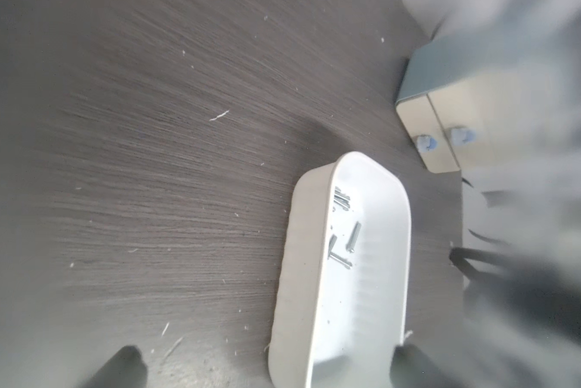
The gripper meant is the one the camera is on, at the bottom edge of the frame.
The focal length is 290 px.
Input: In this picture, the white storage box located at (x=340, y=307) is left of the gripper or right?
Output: right
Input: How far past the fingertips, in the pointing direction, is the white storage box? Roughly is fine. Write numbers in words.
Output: twenty centimetres
